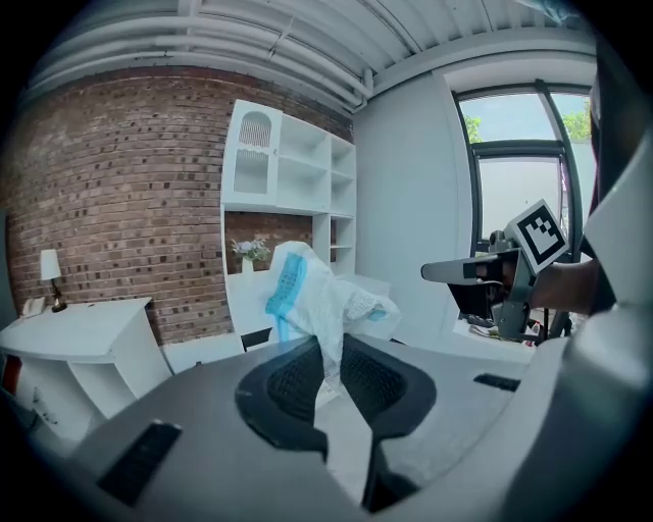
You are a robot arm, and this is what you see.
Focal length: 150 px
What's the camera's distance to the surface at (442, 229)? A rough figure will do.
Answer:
Estimated at 40 in.
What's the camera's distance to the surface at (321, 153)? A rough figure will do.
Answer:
Estimated at 44 in.
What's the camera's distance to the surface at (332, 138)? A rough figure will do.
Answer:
Estimated at 42 in.
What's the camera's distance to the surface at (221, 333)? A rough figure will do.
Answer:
Estimated at 40 in.
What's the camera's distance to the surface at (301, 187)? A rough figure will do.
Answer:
Estimated at 48 in.
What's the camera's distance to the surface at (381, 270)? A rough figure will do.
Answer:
Estimated at 58 in.
